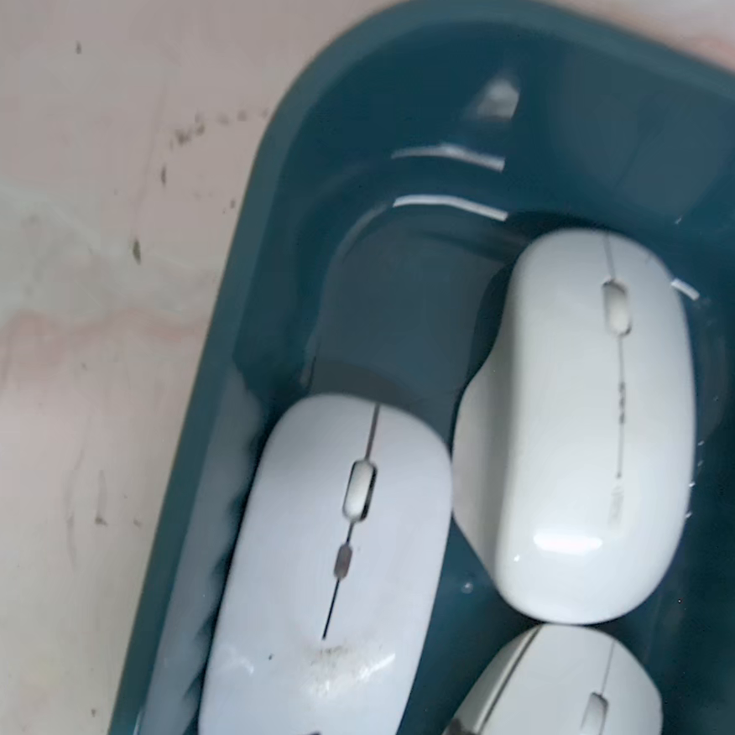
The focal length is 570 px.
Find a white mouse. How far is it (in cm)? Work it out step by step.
Position in the image: (577, 426)
Edge pixels: (458, 415), (695, 437)
Apparent size = √((695 - 458)² + (437 - 415)²) = 238 px
True size ≈ 6.8 cm
Depth = focal length · true size / apparent size = 570 · 6.8 / 238 = 16.3 cm
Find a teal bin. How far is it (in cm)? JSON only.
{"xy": [482, 122], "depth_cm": 14.4}
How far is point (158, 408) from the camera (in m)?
0.17
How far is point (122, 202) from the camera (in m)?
0.17
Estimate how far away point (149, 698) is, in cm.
11.3
